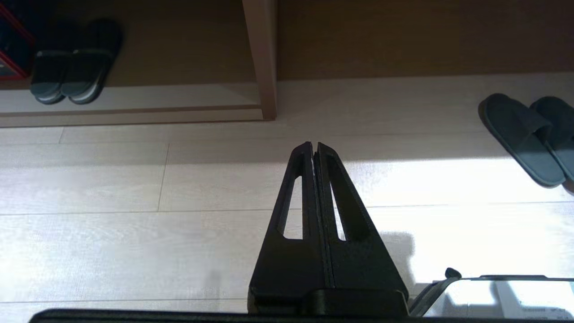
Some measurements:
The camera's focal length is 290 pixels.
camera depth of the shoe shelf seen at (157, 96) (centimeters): 76
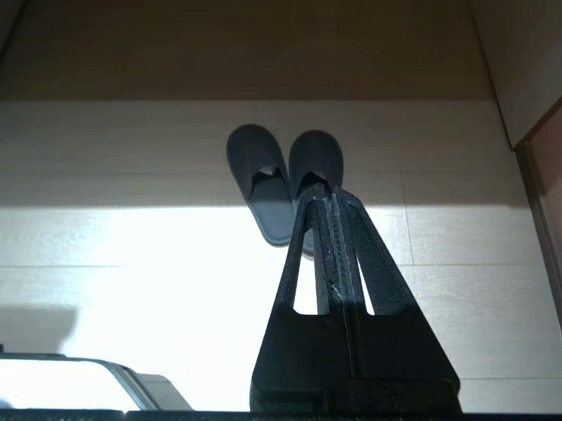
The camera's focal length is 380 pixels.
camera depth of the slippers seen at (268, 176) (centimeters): 74
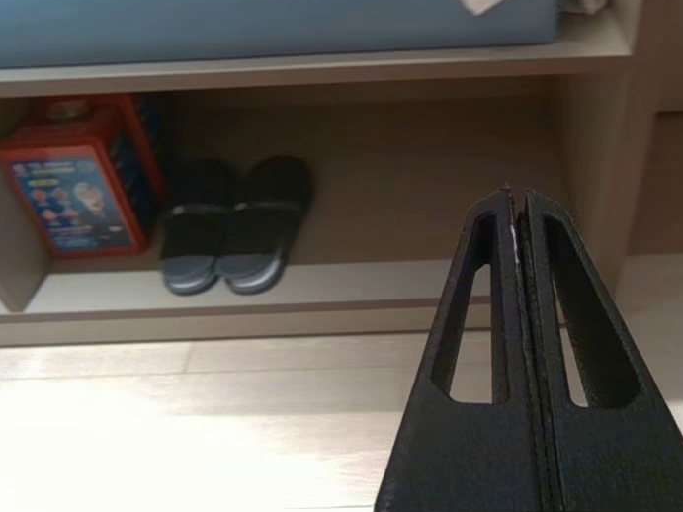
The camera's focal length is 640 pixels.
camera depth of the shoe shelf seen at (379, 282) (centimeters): 91
